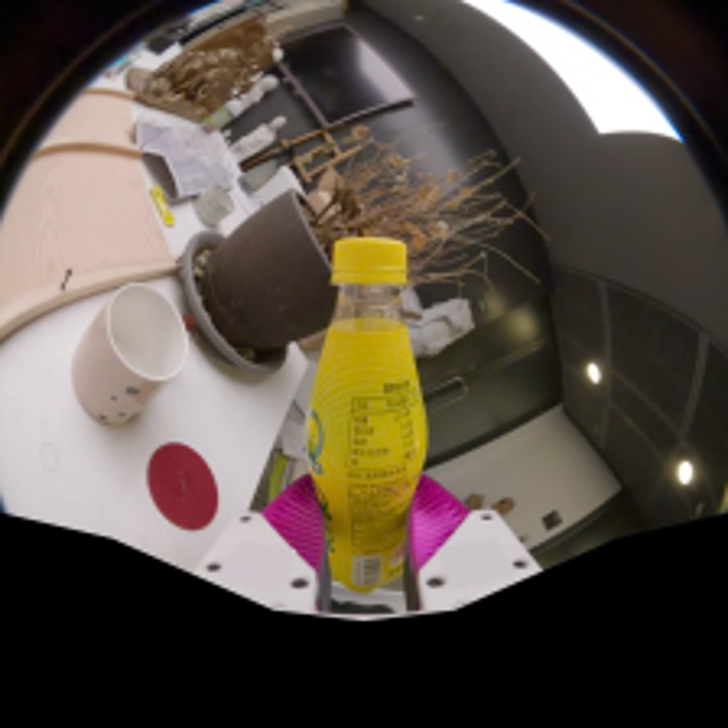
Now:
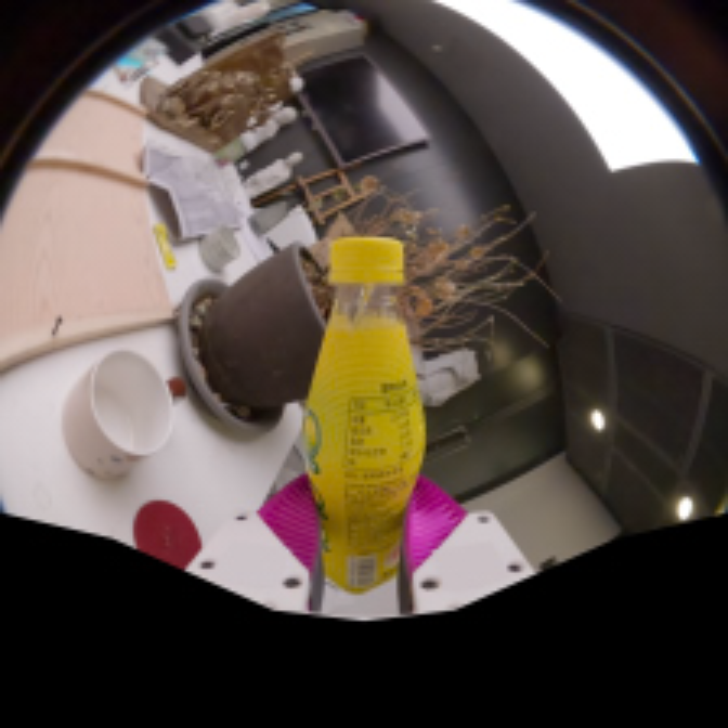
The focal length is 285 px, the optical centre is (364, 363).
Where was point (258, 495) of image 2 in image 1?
[267, 436]
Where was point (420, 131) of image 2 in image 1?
[404, 91]
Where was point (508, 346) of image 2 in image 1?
[502, 297]
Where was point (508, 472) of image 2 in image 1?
[506, 423]
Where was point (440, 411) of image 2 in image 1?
[436, 360]
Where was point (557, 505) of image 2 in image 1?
[556, 457]
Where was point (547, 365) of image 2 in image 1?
[541, 317]
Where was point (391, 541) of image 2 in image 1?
moved
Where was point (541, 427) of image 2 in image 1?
[536, 378]
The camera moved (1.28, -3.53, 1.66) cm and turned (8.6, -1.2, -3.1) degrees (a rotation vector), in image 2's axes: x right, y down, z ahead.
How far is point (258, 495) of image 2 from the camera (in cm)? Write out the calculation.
In image 1: (267, 436)
Lens distortion: too large to triangulate
Depth ~ 37.0 cm
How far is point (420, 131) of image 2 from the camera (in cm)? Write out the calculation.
In image 1: (404, 91)
Lens distortion: too large to triangulate
Depth ~ 188.2 cm
